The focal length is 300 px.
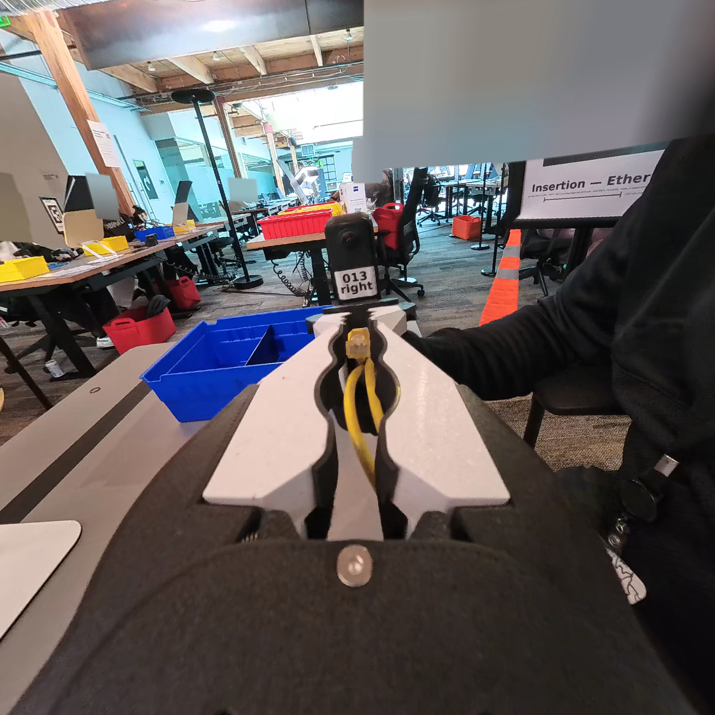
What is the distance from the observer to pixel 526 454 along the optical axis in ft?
0.24

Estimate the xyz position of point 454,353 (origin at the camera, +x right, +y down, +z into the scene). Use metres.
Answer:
(0.120, -0.005, 0.372)

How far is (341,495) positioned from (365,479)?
0.117ft

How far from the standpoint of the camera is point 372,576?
4.8cm

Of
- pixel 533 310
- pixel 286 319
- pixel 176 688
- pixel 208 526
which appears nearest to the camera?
pixel 176 688

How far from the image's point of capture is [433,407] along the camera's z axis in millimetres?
86

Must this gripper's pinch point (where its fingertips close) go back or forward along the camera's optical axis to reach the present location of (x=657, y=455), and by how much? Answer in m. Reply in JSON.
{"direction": "forward", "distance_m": 0.091}

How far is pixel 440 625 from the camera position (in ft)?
0.14

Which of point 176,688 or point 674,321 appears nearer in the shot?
point 176,688

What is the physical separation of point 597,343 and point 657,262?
0.385 ft

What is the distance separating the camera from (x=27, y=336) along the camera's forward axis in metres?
3.19

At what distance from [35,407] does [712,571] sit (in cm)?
291.6

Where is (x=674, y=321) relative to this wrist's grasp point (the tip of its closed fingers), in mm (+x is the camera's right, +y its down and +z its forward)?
(264, -14, 98)

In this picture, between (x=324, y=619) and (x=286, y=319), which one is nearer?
(x=324, y=619)

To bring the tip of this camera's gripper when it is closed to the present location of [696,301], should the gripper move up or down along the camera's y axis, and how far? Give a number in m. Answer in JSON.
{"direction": "up", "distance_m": 0.028}

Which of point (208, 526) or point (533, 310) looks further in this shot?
point (533, 310)

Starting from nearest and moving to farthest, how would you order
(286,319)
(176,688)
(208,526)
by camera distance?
(176,688) < (208,526) < (286,319)

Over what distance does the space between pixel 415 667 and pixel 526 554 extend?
0.090ft

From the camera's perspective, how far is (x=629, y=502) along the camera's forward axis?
0.24m

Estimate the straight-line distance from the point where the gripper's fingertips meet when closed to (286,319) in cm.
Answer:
49.5

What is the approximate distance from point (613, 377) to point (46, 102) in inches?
314.12

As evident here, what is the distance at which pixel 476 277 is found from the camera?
121.67 inches

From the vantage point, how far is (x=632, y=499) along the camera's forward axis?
0.24 m

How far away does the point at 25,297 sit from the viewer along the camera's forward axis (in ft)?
6.94

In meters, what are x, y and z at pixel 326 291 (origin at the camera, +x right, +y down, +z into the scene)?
(-0.194, -0.410, 1.870)

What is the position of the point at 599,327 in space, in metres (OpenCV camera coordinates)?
(0.296, -0.037, 0.367)

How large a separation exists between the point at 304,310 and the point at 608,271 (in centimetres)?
47.7
